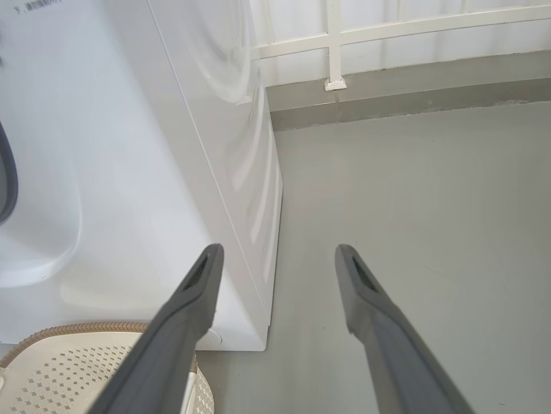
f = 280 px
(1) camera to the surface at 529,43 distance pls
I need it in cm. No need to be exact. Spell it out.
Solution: ninety-four centimetres
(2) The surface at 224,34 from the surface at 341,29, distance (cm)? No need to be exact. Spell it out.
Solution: seventy-five centimetres
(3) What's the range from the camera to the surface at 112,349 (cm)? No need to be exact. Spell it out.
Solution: thirty-nine centimetres
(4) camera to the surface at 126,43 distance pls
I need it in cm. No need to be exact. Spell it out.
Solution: fifteen centimetres
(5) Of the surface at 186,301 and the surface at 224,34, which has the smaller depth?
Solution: the surface at 186,301
